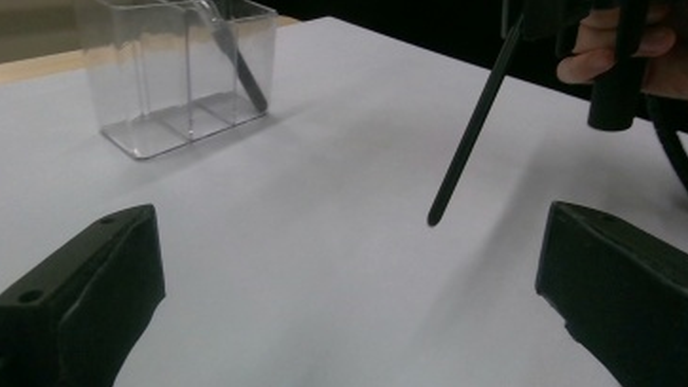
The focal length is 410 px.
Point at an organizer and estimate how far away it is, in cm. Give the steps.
Pixel: (179, 65)
Opposite edges: (88, 74), (273, 41)
Apparent size = √((273 - 88)² + (74 - 41)²) = 188 px
Physical size ≈ 13.1 cm
Distance = focal length · physical size / apparent size = 410 · 13.1 / 188 = 28.6 cm
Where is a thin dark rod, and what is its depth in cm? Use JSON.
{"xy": [510, 42], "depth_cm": 16.7}
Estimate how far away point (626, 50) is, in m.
0.20
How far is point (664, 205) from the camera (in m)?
0.32
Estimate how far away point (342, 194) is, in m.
0.28
